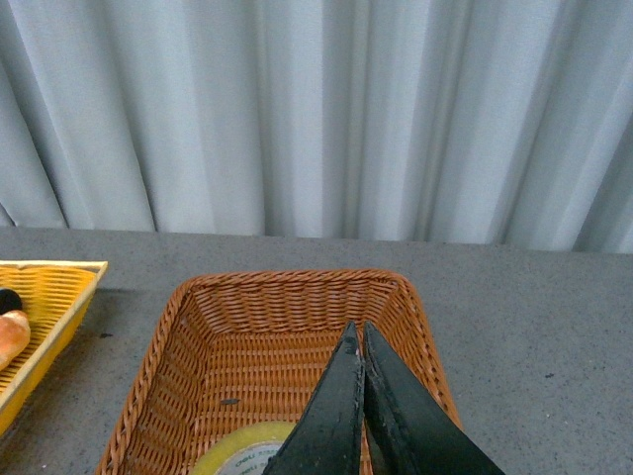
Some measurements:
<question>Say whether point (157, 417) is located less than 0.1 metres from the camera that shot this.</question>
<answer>no</answer>
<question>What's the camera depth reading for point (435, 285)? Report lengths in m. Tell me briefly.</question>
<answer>Approximately 0.518 metres.</answer>
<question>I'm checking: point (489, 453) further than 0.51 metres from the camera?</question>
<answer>no</answer>
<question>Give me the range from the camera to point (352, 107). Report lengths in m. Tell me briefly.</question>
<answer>0.536 metres, roughly.</answer>
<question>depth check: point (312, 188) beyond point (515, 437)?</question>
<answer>yes</answer>
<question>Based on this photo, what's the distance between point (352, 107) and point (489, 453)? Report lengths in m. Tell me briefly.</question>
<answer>About 0.428 metres, straight-line.</answer>
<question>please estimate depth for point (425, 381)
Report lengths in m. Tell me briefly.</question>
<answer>Approximately 0.317 metres.</answer>
